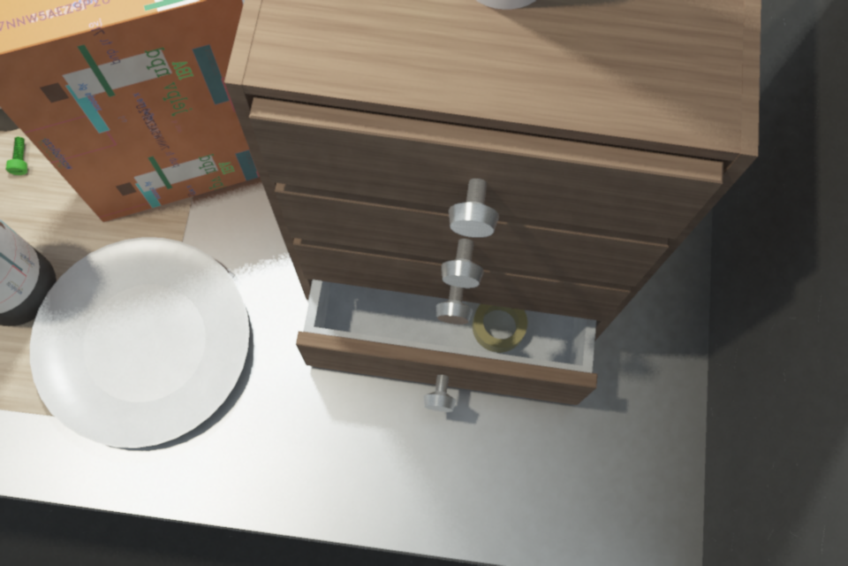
> So how far away from us is the bolt at 17,159 in this picture? Tell me briefly.
Roughly 80 centimetres.
> Which one is farther, camera-wise: the spot at pixel 336,151 or the plate at 139,342? Tell me briefly.
The plate at 139,342 lies farther out.
> Are the camera and the spot at pixel 496,368 separated by more than 100 centimetres? True or false?
False.
> Which of these two is further from the camera: the spot at pixel 257,67, the spot at pixel 601,335? Tell me briefly.
The farther one is the spot at pixel 601,335.
> Find the depth of the spot at pixel 302,134. Tell me briefly.
I'd say 45 centimetres.
> Say the depth of the spot at pixel 282,64. Tell me briefly.
43 centimetres.
